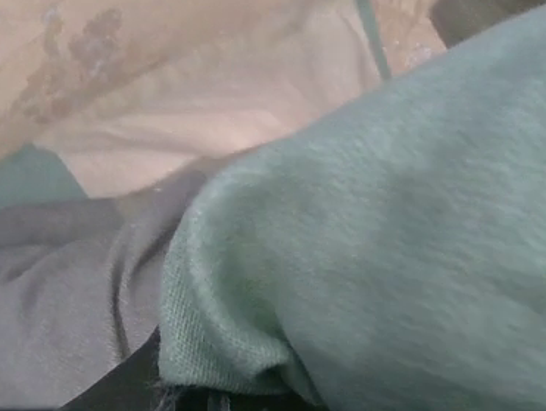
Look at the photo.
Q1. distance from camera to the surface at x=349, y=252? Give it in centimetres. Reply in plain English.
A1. From the viewpoint of this photo, the surface at x=349, y=252 is 7.7 cm away.

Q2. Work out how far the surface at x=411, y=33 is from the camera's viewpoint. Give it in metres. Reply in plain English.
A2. Along the camera's viewing axis, the surface at x=411, y=33 is 0.545 m out.

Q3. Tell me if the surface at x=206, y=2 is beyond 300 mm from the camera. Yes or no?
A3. yes

